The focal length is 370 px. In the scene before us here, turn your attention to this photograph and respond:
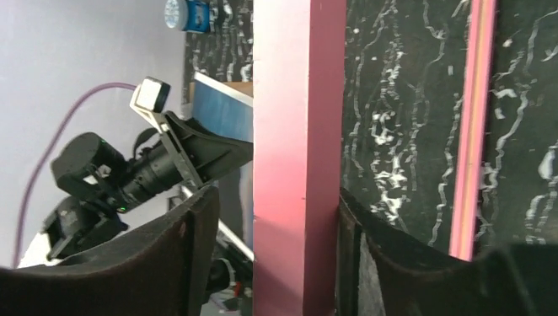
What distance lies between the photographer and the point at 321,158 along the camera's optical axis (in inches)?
4.90

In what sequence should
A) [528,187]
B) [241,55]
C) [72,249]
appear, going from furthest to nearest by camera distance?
[241,55], [72,249], [528,187]

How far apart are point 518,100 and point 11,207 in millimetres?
896

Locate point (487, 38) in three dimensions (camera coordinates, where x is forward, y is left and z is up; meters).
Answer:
(0.351, -0.207, 0.119)

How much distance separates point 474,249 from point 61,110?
0.782 meters

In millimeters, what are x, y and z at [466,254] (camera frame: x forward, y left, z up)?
(384, -201, -104)

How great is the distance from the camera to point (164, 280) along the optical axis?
0.275ft

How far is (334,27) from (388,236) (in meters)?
0.072

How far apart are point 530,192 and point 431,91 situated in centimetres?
14.4

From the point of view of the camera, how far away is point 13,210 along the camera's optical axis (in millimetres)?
762

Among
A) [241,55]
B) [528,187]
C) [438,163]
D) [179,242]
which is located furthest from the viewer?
[241,55]

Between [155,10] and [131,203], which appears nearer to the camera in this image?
[131,203]

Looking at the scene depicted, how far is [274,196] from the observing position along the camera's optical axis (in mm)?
128

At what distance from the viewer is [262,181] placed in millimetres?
130

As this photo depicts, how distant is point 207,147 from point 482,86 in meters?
0.310

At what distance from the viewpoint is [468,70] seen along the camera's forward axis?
37.0 cm

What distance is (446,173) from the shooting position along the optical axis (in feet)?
1.318

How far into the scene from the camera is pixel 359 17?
1.540 ft

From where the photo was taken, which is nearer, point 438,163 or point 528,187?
point 528,187

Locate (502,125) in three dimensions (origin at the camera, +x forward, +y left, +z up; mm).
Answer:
(352, -222, 32)

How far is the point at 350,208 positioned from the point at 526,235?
12.70 inches

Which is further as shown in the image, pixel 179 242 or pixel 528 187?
pixel 528 187

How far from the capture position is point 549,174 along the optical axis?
326 millimetres
